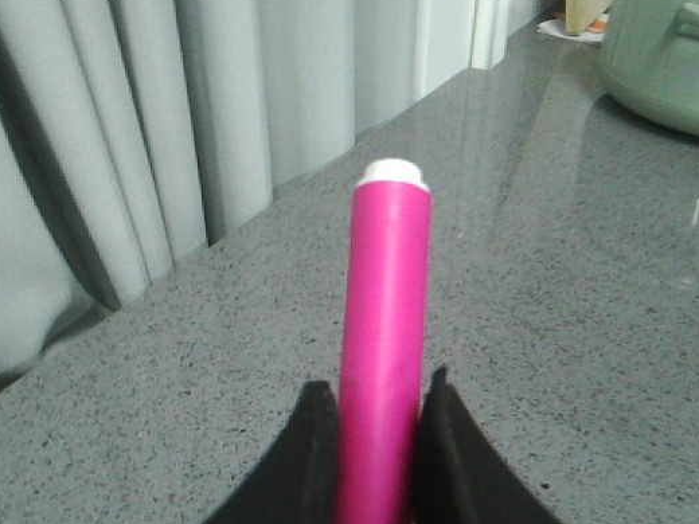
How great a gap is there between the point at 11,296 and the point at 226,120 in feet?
0.569

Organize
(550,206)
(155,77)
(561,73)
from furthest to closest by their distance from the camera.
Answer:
(561,73) > (550,206) > (155,77)

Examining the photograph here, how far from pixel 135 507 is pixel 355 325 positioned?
0.212 m

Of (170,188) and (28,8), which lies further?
(170,188)

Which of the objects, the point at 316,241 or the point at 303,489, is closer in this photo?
the point at 303,489

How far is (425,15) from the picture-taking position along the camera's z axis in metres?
0.614

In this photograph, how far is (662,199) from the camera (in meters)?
0.500

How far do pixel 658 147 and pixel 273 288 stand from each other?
0.376m

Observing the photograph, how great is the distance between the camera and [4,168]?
336 millimetres

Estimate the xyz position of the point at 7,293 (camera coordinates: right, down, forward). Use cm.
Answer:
(-18.5, 1.7, 37.2)

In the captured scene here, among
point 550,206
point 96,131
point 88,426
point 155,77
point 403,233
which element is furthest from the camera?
point 550,206

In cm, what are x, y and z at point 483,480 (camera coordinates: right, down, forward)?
(1.6, 2.7, 8.2)

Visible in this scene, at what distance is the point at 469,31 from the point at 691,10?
24.3 cm

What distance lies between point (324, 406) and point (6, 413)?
0.285 meters

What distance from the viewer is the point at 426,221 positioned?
0.421 feet

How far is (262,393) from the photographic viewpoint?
1.120 ft

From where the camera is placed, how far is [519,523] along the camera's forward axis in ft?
0.240

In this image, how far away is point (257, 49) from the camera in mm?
438

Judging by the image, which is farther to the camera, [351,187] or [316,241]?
[351,187]

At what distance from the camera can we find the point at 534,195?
50.4 centimetres

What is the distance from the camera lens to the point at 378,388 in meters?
0.116

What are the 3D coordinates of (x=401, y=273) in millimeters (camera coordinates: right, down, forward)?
(10, 2, 122)

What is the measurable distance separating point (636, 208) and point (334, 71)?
0.259m
